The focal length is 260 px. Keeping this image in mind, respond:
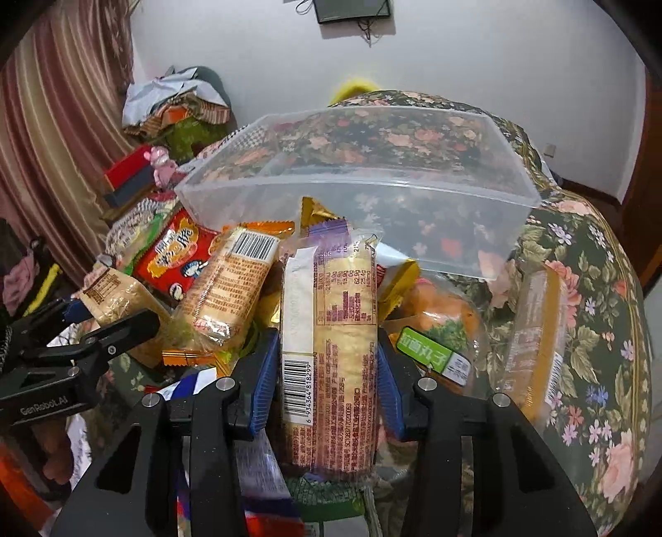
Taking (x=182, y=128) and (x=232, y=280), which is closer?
(x=232, y=280)

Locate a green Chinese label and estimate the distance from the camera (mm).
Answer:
(426,343), 102 mm

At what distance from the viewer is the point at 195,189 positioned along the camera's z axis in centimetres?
17.1

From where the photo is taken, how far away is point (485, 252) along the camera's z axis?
136 millimetres

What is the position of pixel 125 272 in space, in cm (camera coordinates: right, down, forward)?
(-19.3, -0.1, 19.5)

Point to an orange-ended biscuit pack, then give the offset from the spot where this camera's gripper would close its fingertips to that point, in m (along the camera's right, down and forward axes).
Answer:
(231,280), offset (-0.049, -0.033, -0.001)

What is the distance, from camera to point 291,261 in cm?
12.9

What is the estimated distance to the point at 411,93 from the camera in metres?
0.570

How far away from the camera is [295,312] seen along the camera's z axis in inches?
4.62

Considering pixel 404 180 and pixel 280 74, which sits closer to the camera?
pixel 404 180

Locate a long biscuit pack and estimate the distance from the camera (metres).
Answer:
(332, 331), 0.107 metres

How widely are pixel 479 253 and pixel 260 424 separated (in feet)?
0.488

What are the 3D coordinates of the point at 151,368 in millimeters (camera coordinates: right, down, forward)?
(-128, 70, 150)

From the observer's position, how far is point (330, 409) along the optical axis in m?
0.094

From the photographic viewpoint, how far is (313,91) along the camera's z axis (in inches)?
49.84

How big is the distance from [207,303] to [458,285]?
0.164 m

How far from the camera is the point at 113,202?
81.4 cm

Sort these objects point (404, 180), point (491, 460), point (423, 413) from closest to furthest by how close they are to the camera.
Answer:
point (491, 460) < point (423, 413) < point (404, 180)

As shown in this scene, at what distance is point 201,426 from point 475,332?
136mm

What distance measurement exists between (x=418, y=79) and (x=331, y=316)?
154.3 cm
